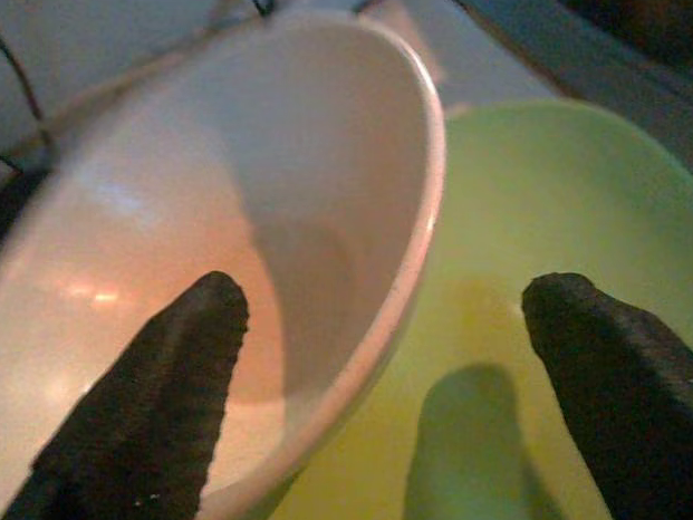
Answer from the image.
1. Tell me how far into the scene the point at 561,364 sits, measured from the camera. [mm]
87
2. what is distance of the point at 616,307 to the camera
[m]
0.08
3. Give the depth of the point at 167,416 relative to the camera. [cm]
7
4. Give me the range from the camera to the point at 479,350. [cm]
13
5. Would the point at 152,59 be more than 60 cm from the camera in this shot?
No
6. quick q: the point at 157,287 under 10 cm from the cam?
No
